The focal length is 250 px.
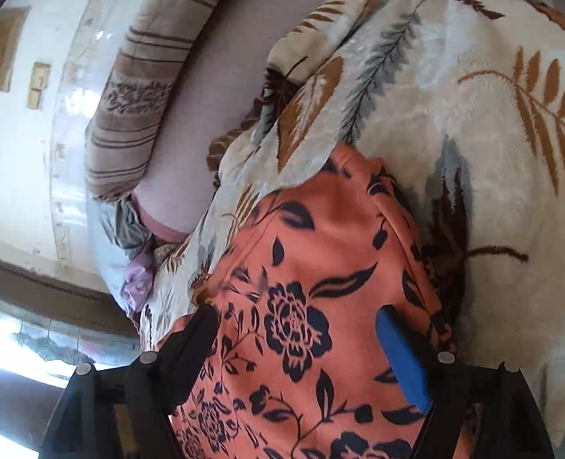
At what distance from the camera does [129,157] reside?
0.399 metres

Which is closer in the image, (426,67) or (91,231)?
(426,67)

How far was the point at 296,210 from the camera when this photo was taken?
163 mm

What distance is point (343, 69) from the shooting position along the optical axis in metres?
0.243

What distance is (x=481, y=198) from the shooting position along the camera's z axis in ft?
0.315

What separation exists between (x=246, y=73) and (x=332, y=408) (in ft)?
1.387

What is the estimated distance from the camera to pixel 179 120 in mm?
403

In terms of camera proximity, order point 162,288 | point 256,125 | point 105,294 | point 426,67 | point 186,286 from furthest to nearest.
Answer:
point 105,294
point 162,288
point 186,286
point 256,125
point 426,67

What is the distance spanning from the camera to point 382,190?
5.07 inches

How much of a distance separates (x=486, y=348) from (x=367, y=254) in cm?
8.1

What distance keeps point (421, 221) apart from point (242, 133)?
319mm

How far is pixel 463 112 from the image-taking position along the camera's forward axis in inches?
4.12

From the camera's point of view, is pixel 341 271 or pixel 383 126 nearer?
pixel 341 271

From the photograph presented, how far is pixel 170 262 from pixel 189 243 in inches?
4.67

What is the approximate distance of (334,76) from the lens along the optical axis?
254 millimetres

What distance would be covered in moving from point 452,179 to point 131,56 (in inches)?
15.89

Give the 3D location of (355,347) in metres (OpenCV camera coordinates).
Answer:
(0.037, 0.059, 0.112)

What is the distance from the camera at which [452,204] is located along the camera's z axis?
0.113 metres

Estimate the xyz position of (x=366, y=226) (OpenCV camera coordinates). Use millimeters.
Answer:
(45, -2, 129)

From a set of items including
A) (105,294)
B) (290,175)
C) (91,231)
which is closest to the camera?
(290,175)

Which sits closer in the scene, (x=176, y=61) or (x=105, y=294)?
(x=176, y=61)

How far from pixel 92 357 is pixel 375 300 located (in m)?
1.429

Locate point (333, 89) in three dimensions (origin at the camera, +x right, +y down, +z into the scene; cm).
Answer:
(5.6, -16.0, 24.9)
